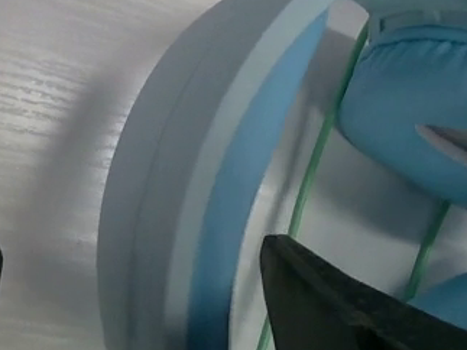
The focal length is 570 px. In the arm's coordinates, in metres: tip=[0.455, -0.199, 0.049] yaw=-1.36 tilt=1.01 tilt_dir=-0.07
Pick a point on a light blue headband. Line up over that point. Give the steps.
Light blue headband: at (168, 263)
Where the gripper would land: (127, 244)
Error right in the image ~ -0.008 m (measured parallel to the ground, though from here the point appears right of the landing spot)
Error up in the image ~ -0.001 m
Image right, in the arm's axes = (cos(yaw), sin(yaw)) = (cos(-1.36), sin(-1.36)) = (0.209, -0.978)
Image up, in the arm's axes = (-sin(yaw), cos(yaw)) = (0.978, 0.209)
Move = error right * image right + error up * image up = -0.008 * (0.209, -0.978) + (-0.001) * (0.978, 0.209) = (-0.003, 0.008) m
New position = tip + move = (0.455, -0.199) + (-0.003, 0.008) = (0.452, -0.191) m
Length of the move = sqrt((-0.003)**2 + 0.008**2) = 0.009 m
Lined up already (within 0.02 m)? 0.009 < 0.02, so yes
